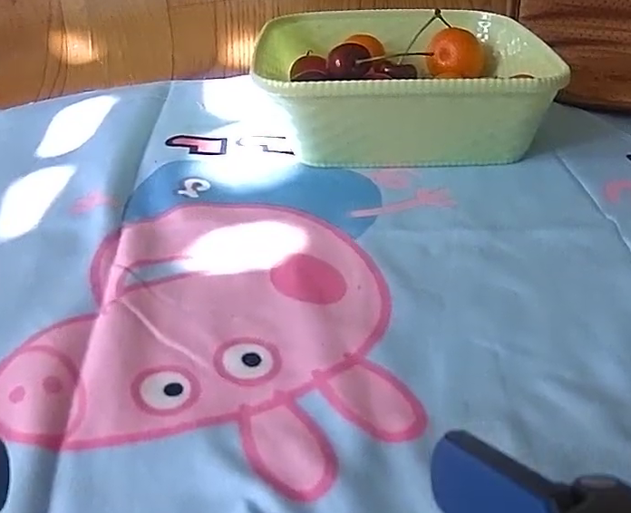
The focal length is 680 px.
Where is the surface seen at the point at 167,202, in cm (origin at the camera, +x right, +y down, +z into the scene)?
(-7.5, -2.8, 33.9)

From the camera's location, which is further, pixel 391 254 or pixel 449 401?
pixel 391 254

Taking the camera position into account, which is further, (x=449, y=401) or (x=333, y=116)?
(x=333, y=116)

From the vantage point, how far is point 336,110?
33.6 centimetres

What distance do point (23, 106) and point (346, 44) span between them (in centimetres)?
26.0

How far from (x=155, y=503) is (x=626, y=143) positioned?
1.119 feet

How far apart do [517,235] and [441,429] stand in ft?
0.403

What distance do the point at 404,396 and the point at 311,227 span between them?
0.366 feet

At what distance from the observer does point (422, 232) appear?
0.309m

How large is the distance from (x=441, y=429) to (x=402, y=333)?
48 mm

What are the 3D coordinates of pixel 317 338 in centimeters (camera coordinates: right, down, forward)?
(0.1, 3.1, 25.4)

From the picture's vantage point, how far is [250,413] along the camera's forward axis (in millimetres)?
224

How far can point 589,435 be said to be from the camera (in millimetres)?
209

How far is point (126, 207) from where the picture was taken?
1.115 ft

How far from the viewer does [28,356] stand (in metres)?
0.249

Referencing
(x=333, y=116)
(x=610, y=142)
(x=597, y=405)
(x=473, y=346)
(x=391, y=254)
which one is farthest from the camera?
(x=610, y=142)

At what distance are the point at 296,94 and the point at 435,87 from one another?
0.225 feet

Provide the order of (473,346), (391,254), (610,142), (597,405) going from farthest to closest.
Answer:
1. (610,142)
2. (391,254)
3. (473,346)
4. (597,405)

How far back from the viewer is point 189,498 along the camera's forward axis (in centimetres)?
19.6

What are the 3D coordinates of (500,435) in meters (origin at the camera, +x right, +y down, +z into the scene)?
(0.062, 0.058, 0.212)

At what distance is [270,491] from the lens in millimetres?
198

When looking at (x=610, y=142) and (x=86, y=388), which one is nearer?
(x=86, y=388)

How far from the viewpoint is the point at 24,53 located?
521 mm
